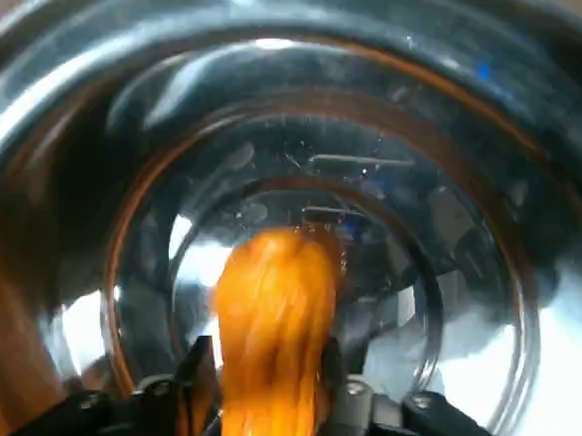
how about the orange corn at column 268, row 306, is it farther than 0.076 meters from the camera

Yes

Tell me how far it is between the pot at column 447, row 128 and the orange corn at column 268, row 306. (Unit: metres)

The segment joining the pot at column 447, row 128 and the orange corn at column 268, row 306 has a length of 0.114 meters.

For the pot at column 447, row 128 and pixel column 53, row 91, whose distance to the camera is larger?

Depth comparison of the pot at column 447, row 128 and pixel column 53, row 91: the farther is the pot at column 447, row 128.

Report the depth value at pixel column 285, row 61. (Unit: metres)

The scene depth at pixel column 285, row 61 is 0.161 meters.

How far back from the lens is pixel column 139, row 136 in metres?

Looking through the camera, pixel column 139, row 136 is about 0.177 meters away.

